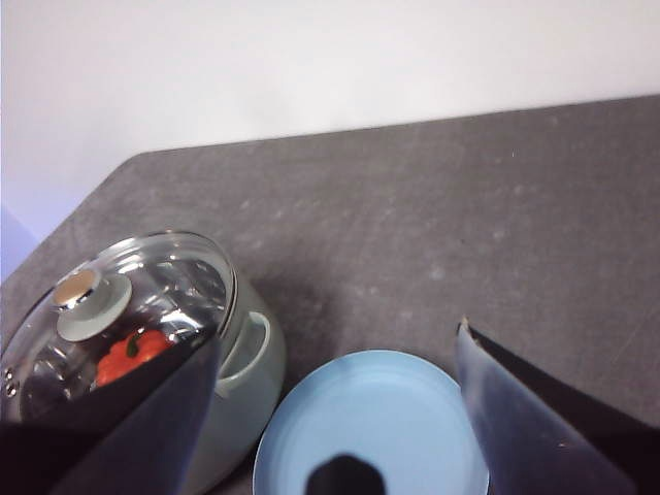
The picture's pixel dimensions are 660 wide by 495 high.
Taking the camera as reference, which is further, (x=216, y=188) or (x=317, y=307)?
(x=216, y=188)

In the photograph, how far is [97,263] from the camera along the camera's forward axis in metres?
0.494

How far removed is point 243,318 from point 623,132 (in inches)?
21.10

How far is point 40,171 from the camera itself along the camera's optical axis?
1.226 meters

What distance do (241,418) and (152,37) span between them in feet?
2.363

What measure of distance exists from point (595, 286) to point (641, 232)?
87 mm

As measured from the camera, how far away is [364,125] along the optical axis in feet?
2.737

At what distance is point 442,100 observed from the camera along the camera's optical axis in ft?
2.473

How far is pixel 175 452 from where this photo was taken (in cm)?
10.1

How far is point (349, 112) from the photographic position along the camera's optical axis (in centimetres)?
82.6

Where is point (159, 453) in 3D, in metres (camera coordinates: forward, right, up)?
(0.094, -0.036, -0.042)

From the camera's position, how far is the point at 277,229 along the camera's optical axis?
0.691 meters

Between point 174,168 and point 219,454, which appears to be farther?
point 174,168

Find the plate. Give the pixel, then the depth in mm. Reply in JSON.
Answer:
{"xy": [371, 423], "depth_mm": 429}

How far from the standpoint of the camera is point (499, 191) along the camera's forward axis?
598mm

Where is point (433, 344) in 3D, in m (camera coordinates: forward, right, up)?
(0.470, 0.096, -0.100)

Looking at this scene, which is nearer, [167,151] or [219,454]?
[219,454]

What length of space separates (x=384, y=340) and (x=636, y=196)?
326 millimetres
